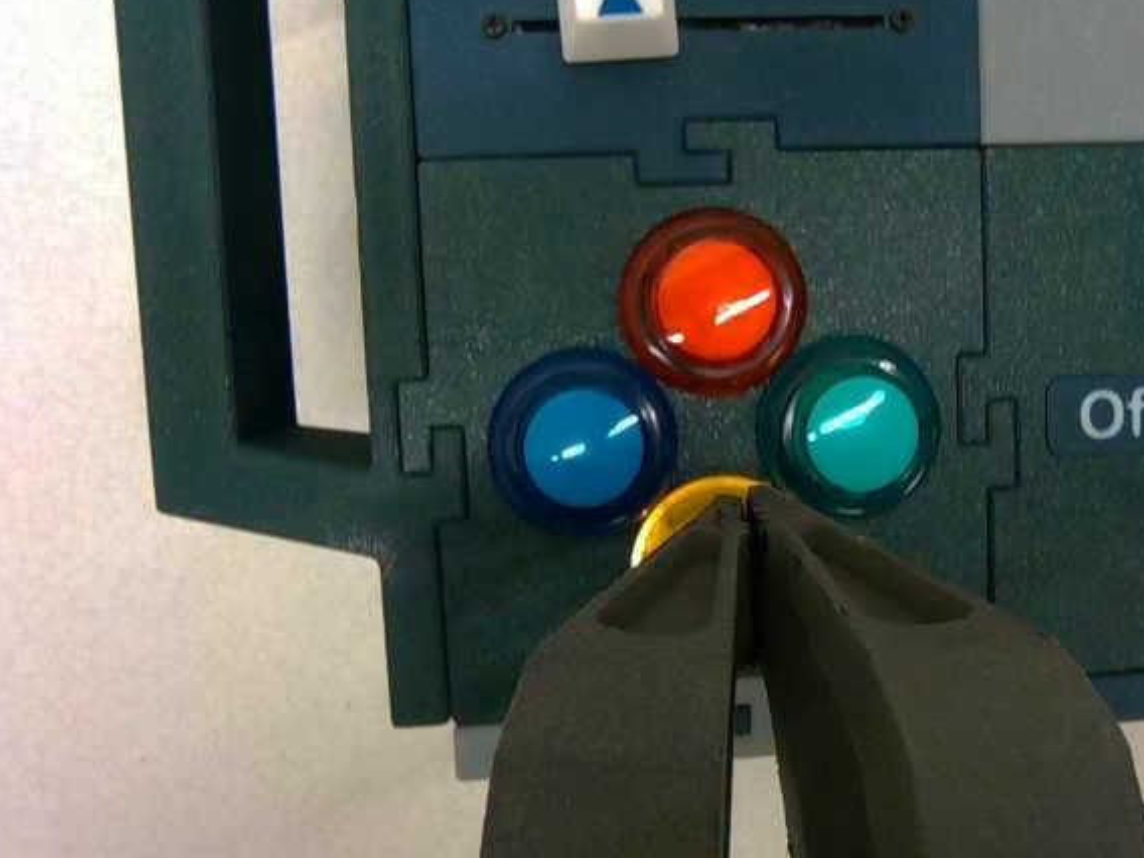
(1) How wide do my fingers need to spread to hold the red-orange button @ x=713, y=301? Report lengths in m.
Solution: It measures about 0.032m.
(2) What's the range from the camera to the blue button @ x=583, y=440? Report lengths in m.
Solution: It's about 0.145m away.
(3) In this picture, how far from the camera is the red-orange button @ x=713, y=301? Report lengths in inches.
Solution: The camera is 5.7in from the red-orange button @ x=713, y=301.
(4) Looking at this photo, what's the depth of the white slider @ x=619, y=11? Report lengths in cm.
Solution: The white slider @ x=619, y=11 sits about 13.5cm away.
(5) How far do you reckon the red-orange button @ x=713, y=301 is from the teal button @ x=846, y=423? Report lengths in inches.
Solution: They're about 1.2in apart.
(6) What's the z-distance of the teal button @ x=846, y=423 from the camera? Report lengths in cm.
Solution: Roughly 14.9cm.
